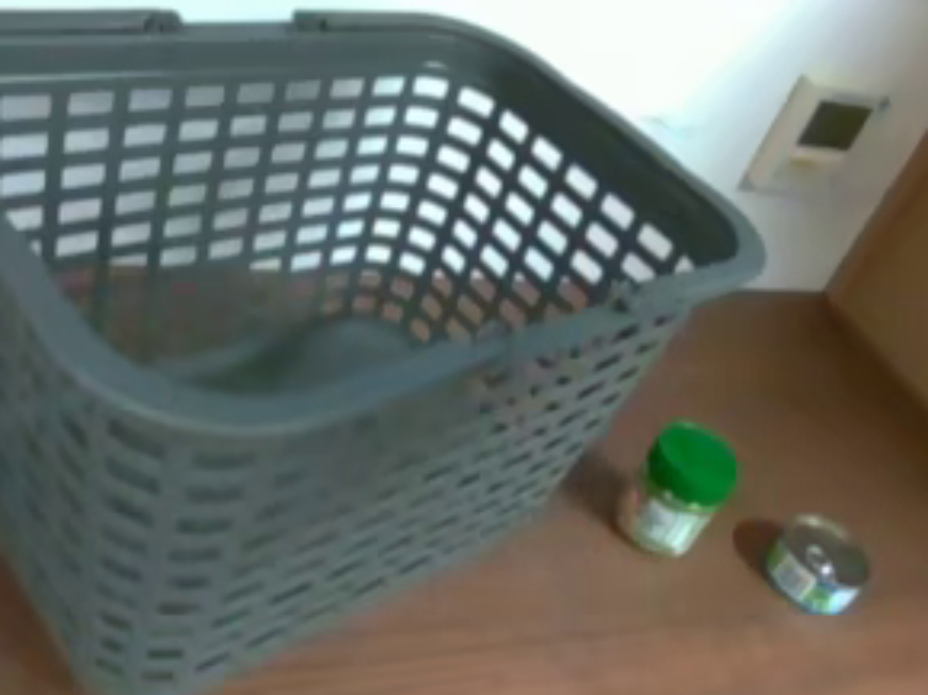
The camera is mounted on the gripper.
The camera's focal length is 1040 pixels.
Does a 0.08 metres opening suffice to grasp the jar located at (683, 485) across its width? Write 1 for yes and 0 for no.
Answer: 1
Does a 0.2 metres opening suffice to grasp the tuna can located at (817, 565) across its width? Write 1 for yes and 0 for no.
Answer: 1
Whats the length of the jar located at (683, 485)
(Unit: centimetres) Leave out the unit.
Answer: 10.2
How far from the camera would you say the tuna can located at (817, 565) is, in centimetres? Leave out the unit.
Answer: 81.5
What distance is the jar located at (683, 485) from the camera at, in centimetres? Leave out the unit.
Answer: 76.0
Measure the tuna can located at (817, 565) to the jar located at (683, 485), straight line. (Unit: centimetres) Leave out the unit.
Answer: 14.6
